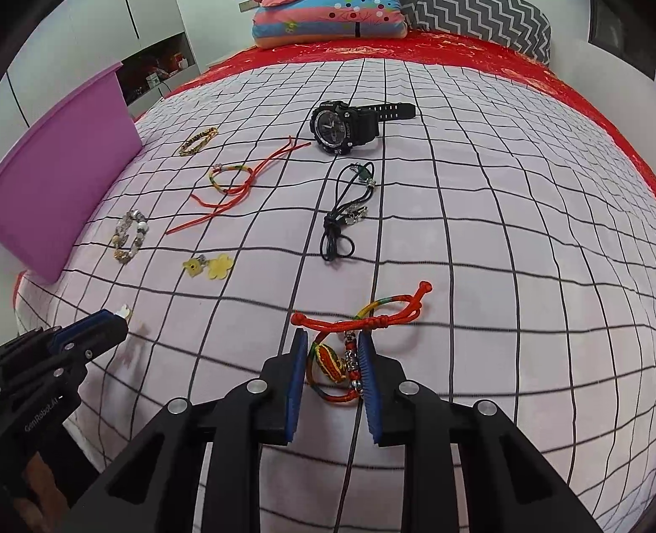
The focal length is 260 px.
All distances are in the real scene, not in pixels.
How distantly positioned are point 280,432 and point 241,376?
0.254 feet

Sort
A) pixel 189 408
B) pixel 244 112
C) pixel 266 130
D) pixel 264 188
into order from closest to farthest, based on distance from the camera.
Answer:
pixel 189 408 < pixel 264 188 < pixel 266 130 < pixel 244 112

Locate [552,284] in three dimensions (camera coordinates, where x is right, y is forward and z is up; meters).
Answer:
(0.157, 0.131, -0.011)

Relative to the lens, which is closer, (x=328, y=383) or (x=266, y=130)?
(x=328, y=383)

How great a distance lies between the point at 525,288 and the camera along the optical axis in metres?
0.13

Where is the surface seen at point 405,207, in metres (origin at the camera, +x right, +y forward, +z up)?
(0.056, 0.181, 0.044)

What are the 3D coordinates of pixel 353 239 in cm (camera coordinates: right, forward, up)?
(1.7, 16.9, 1.8)

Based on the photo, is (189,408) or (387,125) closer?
(189,408)

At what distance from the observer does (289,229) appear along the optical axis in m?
0.18

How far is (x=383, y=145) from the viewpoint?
0.763 feet

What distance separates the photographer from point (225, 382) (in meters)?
0.12

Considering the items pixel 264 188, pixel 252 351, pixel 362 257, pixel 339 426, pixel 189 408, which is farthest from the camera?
pixel 264 188

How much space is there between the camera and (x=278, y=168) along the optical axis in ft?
0.76

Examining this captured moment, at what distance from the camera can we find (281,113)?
30.4cm

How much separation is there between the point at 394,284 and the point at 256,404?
0.10m

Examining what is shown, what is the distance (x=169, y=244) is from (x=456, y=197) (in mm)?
242

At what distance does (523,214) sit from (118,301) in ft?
1.15

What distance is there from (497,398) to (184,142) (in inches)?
17.48

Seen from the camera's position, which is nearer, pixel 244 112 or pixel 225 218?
pixel 225 218

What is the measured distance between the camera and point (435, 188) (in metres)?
0.19

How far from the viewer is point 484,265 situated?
0.15 metres

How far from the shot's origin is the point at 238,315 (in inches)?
5.79
